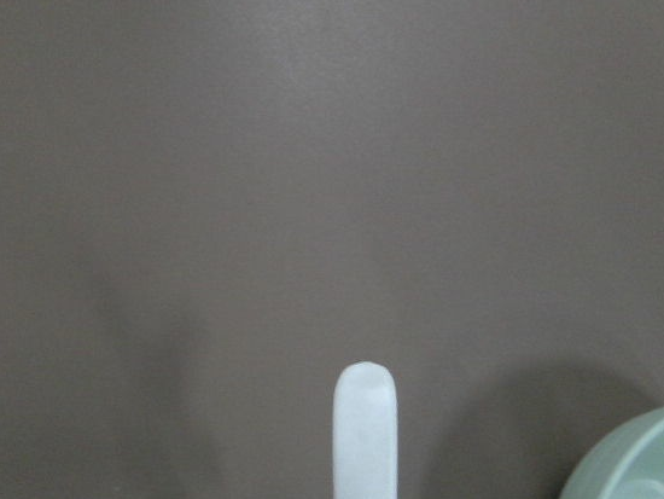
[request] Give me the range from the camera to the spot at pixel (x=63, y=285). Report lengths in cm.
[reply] 22.0
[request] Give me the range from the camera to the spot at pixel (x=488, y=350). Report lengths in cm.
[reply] 24.7
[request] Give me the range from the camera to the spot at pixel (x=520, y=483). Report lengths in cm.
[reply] 23.8
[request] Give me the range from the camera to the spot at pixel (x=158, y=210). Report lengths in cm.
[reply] 23.2
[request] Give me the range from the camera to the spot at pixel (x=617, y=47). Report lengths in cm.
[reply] 29.1
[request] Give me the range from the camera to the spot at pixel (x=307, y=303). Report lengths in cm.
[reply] 23.6
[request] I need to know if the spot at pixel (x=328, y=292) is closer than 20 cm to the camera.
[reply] no
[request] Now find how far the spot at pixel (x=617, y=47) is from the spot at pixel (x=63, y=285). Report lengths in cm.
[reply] 28.7
